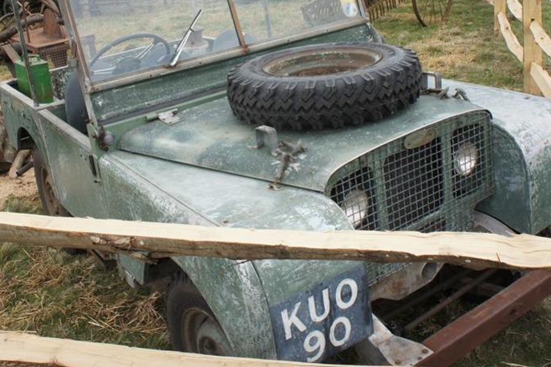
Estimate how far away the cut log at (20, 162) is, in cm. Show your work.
Opposite edges: (26, 149), (10, 178)
True span ≈ 34.0 cm
Span in pixels = √((26 − 10)² + (178 − 149)²) = 33 px
Focal length ≈ 670 px
Distance = focal length × true span / span in pixels = 670 × 34.0 / 33 = 690.3 cm
